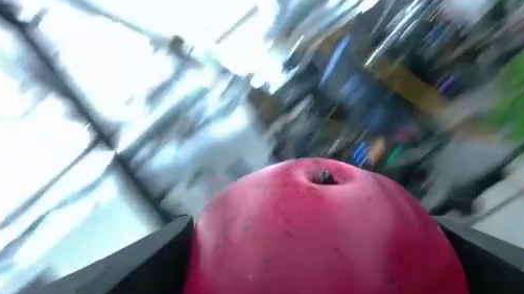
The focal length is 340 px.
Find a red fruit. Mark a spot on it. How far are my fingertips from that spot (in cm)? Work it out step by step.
Where the fingertips would meet: pixel (316, 227), depth ≈ 10.9 cm
Red fruit: pixel (325, 274), depth ≈ 7.2 cm
Forward = object depth − fingertip depth = 7.2 − 10.9 = -3.7 cm
Right of the fingertips ≈ -0.2 cm
Down from the fingertips ≈ 0.4 cm
Distance = √(forward² + right² + down²) = √((-3.7)² + (-0.2)² + 0.4²) = 3.7 cm
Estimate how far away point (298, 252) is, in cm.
7.5
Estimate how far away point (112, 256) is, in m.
0.075
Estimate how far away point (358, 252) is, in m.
0.075
